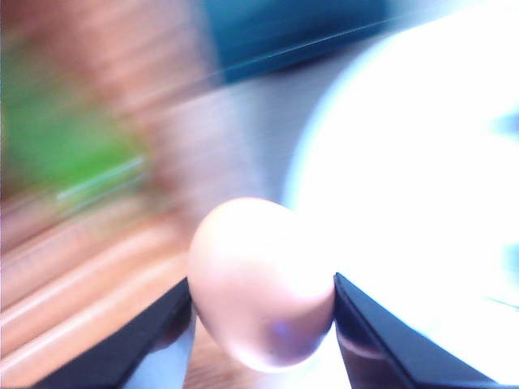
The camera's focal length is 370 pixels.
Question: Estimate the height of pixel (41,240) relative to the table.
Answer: 0.000 m

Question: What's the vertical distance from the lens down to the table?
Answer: 0.218 m

